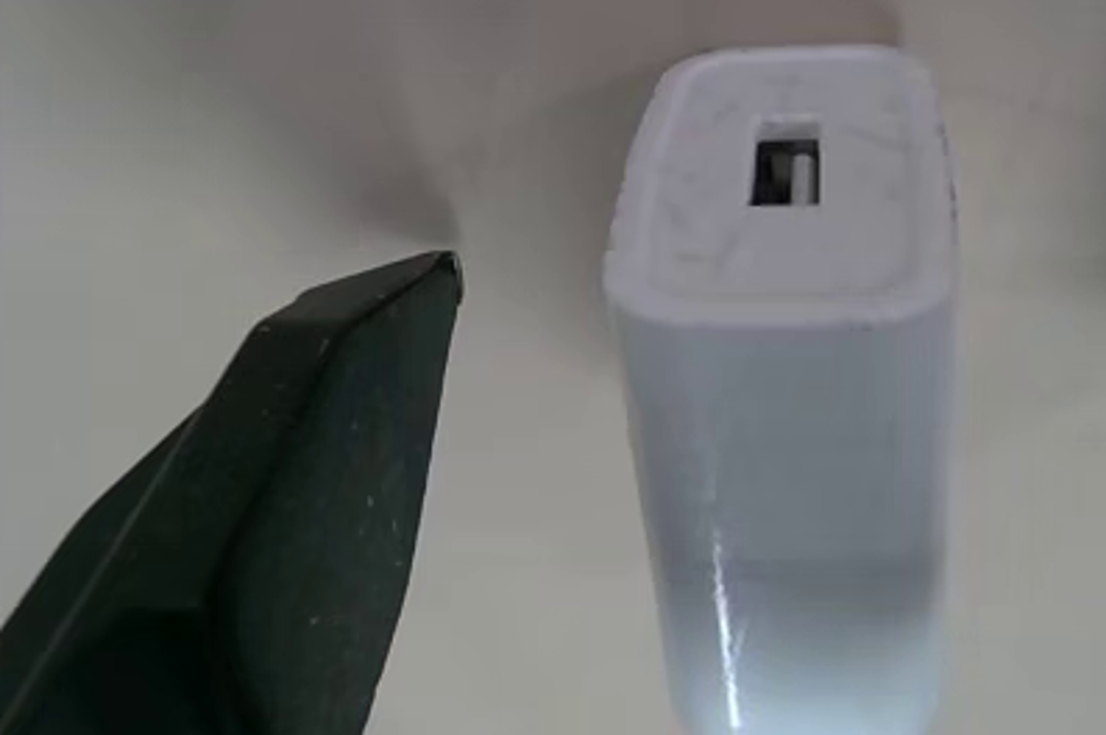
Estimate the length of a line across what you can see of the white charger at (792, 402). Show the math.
True span ≈ 2.3 cm
Edges: (628, 402), (951, 402)
Span in pixels = 951 - 628 = 323 px
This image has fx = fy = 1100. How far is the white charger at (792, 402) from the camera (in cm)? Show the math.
Depth = focal length * true span / span in pixels = 1100 * 2.3 / 323 = 7.8 cm
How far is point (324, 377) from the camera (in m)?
0.072
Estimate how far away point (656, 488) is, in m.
0.082
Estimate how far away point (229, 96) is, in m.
0.102
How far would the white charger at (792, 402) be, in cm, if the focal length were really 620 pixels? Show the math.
Depth = focal length * true span / span in pixels = 620 * 2.3 / 323 = 4.4 cm
